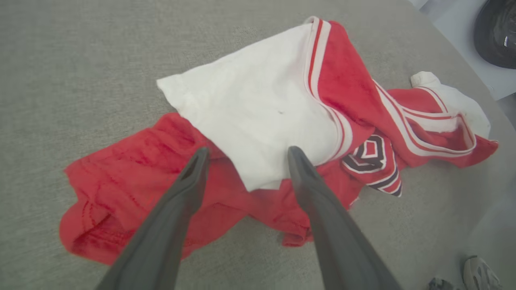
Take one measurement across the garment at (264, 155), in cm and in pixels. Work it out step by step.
Actual span ≈ 15.5 cm
Edge pixels: (224, 57), (301, 244)
Span in the image = √((301 − 224)² + (244 − 57)²) = 202 px
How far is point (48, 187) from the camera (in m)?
0.123
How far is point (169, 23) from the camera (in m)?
0.210
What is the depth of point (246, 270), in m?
0.141
